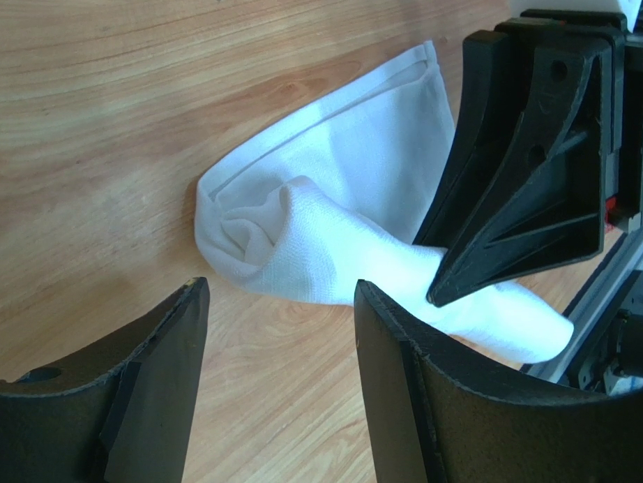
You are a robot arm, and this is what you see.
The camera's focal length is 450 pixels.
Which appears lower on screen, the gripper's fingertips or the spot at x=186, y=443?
The spot at x=186, y=443 is lower in the photo.
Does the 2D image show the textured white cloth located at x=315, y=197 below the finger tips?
No.
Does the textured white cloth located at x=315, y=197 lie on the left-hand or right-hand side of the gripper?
My answer: right.
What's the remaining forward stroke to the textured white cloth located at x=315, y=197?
That'd be 42 mm.
